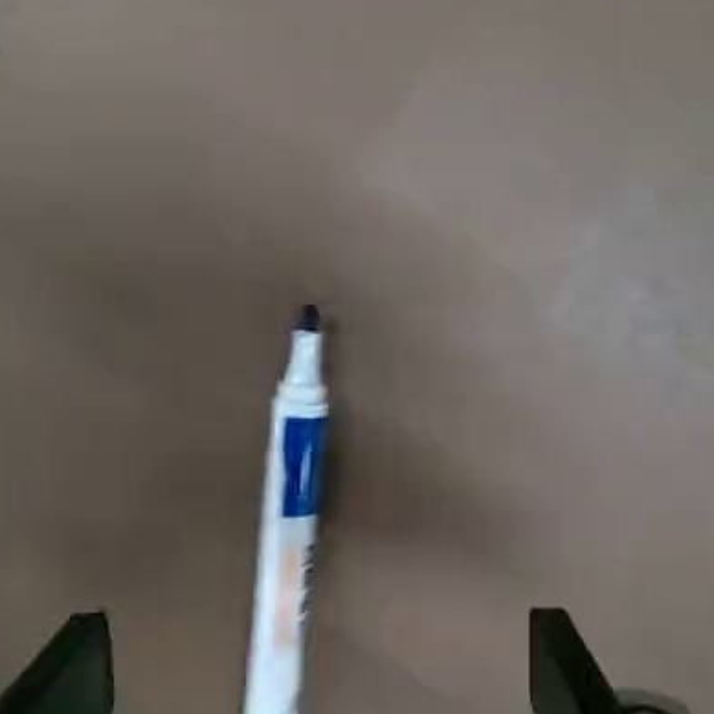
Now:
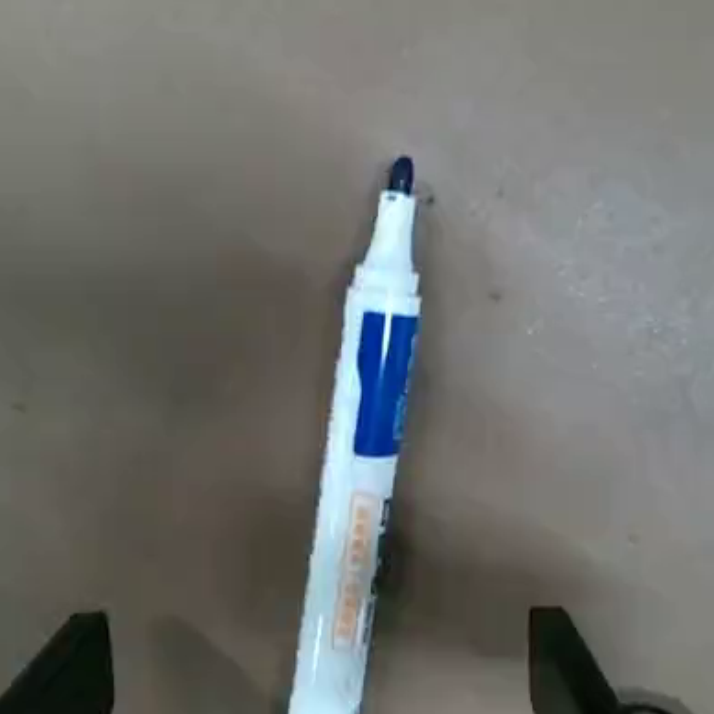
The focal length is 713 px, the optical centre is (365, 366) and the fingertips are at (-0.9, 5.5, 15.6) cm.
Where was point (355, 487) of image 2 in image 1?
[284, 540]
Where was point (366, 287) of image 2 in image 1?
[286, 398]
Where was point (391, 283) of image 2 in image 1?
[305, 396]
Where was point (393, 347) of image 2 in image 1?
[309, 442]
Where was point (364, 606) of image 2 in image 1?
[296, 622]
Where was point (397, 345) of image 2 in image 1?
[312, 440]
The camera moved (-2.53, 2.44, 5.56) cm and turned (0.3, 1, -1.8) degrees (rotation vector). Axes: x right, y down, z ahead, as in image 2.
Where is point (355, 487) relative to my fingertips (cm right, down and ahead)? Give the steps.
Same point in image 1: (284, 540)
Lens distortion: small
Without the rotation = (284, 540) rotated by (-0.3, -1, 1.8) degrees = (266, 542)
Shift in x = 266 - 355 = -89 px
Pixels from centre = 266 - 365 = -99 px
Depth = (focal length * move right - pixels from centre * move ahead) / shift = (713 * (-2.53) - (-99) * 5.56) / (-89) = (-1803.89 - (-550.44)) / (-89) = -1253.45 / (-89) = 14.1 cm
Right of the camera = (x - centre x) * depth / focal length = (355 - 365) * 14.1 / 713 = -0.2 cm
Down from the camera = (y - centre y) * depth / focal length = (487 - 366) * 14.1 / 713 = 2.4 cm
Offset = (right, down, depth) - fingertips = (-0.2, 2.4, 14.1) - (-0.9, 5.5, 15.6) = (0.7, -3.1, -1.5) cm
Between the fingers? no
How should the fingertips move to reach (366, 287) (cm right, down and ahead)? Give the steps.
Same point in image 1: (286, 398)
Lens distortion: small
Without the rotation = (286, 398) rotated by (-0.3, -1, 1.8) degrees = (272, 399)
Shift in y = 399 - 287 = 112 px
Pixels from centre = 399 - 366 = 33 px
Depth = (focal length * move down - pixels from centre * move ahead) / shift = (713 * 2.44 - 33 * 5.56) / 112 = (1739.72 - 183.48) / 112 = 1556.24 / 112 = 13.9 cm
Right of the camera = (x - centre x) * depth / focal length = (366 - 365) * 13.9 / 713 = 0.0 cm
Down from the camera = (y - centre y) * depth / focal length = (287 - 366) * 13.9 / 713 = -1.5 cm
Offset = (right, down, depth) - fingertips = (0.0, -1.5, 13.9) - (-0.9, 5.5, 15.6) = (0.9, -7.0, -1.7) cm
Between the fingers? no
